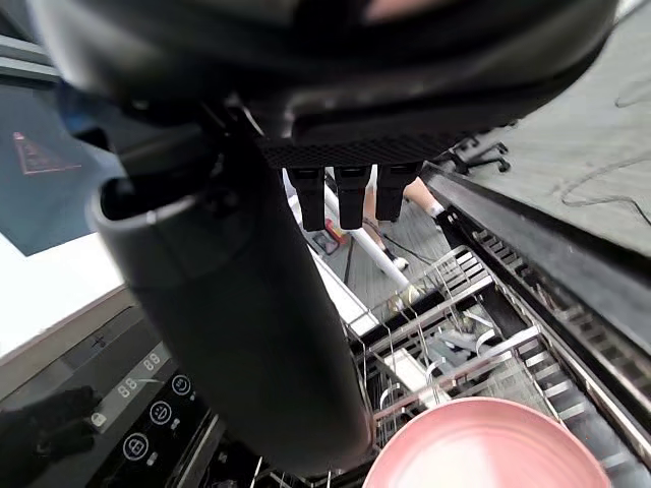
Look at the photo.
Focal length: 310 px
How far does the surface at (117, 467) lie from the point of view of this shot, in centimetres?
Depth: 17.9 centimetres.
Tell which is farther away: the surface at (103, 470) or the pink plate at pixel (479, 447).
The pink plate at pixel (479, 447), it's more distant.
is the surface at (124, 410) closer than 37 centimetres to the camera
yes
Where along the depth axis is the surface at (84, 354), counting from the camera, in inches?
The camera is 7.6 inches from the surface at (84, 354).
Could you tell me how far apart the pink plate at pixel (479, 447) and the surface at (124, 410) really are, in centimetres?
Roughly 26.7 centimetres.
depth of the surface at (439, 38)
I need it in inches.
The depth is 1.6 inches.
